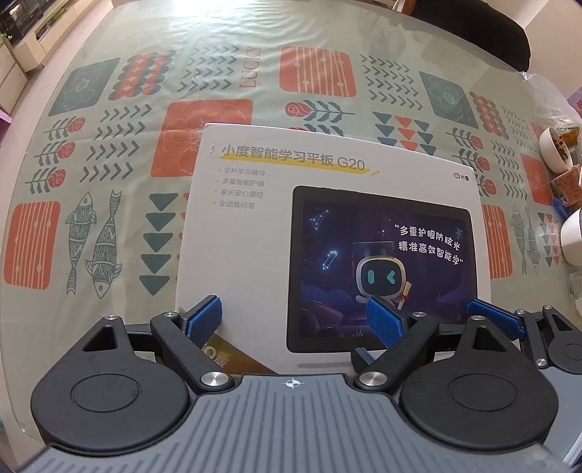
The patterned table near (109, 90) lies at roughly 259 mm from the camera.
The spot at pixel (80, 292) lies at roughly 199 mm from the camera.
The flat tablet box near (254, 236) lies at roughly 169 mm from the camera.
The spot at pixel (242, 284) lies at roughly 160 mm from the camera.
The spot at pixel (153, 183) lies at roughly 239 mm from the camera.
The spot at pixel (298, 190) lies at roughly 181 mm from the camera.
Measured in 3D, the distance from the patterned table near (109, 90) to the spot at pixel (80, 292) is 258 mm.
